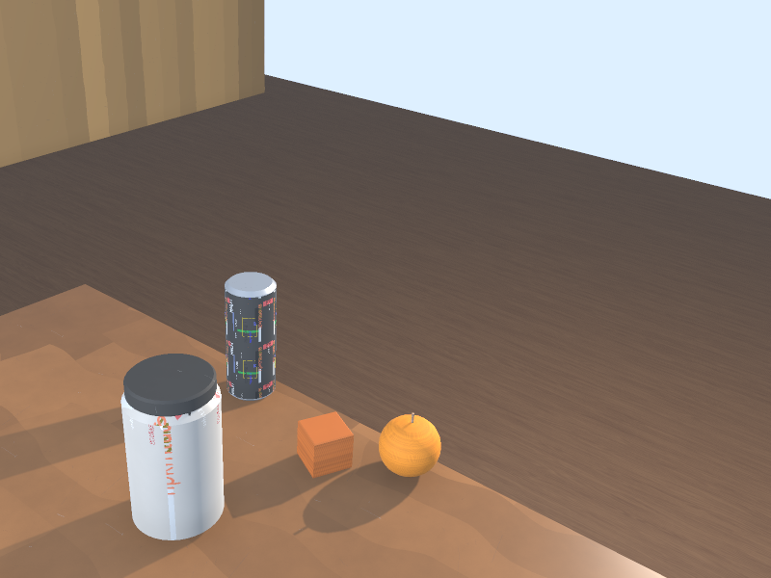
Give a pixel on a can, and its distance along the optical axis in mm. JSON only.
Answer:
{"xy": [251, 335], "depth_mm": 806}

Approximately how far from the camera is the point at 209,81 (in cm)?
534.4

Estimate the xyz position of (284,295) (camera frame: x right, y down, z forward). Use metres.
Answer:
(-0.392, 0.024, 3.035)

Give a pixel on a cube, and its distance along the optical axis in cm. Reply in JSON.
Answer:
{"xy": [325, 444], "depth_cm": 73.0}

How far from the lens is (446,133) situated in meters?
5.280

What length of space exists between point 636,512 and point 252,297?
163.4 centimetres

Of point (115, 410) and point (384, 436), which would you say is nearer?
point (384, 436)

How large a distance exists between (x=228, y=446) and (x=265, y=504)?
0.301ft

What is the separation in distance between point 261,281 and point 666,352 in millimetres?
2363

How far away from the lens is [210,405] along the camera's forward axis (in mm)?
624

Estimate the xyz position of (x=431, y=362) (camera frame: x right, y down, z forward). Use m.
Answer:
(0.157, 0.253, 2.674)

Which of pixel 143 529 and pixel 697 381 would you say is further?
pixel 697 381

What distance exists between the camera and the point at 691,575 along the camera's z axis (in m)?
1.895

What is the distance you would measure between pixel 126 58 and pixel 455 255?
249.5cm

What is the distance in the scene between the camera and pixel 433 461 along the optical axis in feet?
2.420

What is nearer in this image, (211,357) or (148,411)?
(148,411)

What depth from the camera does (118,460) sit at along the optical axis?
29.37 inches

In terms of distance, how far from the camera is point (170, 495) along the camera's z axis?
632 mm

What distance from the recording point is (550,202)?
4198mm
